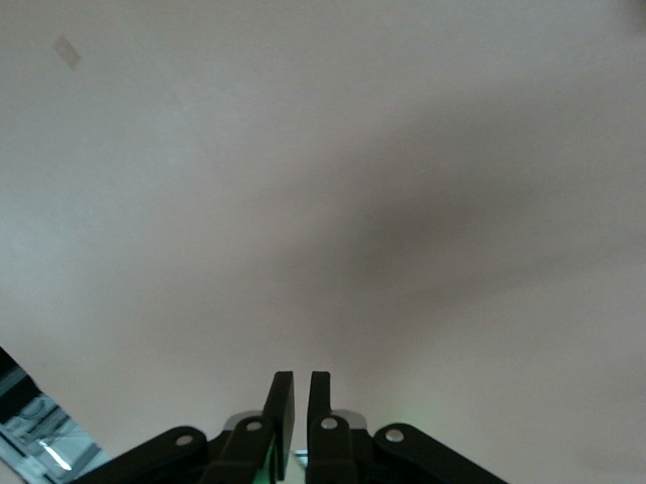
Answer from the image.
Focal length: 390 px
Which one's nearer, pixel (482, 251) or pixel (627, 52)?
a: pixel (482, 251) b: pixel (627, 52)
b
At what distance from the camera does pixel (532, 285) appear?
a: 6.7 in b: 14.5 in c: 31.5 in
b
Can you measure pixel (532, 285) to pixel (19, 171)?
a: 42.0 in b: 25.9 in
b
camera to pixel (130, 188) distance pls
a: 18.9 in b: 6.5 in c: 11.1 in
a
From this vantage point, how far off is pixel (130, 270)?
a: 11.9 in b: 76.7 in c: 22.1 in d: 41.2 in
c
